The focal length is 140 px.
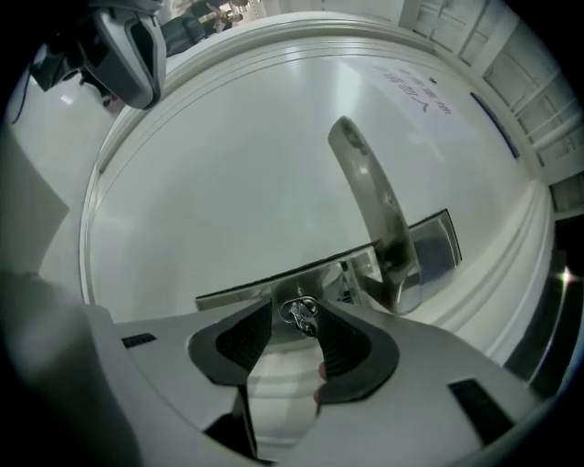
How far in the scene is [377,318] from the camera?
0.064m

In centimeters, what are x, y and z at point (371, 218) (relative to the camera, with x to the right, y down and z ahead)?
(4.8, -0.8, 7.6)

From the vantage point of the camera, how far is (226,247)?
15.1 cm

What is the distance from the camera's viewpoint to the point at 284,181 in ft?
0.499

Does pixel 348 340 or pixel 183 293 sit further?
pixel 183 293

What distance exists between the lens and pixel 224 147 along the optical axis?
6.80 inches

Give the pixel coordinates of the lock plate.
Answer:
[247, 290]

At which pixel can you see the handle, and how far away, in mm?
[374, 209], 73 mm

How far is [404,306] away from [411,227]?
0.326ft

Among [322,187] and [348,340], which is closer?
[348,340]

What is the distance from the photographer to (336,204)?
0.140 metres

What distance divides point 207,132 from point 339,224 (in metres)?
0.260

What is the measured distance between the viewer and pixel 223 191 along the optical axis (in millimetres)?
162

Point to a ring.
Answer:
(300, 313)

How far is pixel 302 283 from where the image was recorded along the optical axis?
12.8 centimetres

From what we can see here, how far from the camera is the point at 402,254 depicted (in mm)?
63

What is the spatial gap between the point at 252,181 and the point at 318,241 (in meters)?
0.106

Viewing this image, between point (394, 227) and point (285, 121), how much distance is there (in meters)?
0.195

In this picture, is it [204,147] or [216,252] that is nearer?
[216,252]

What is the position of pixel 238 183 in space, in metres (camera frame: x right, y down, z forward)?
(-0.068, -0.061, 0.160)
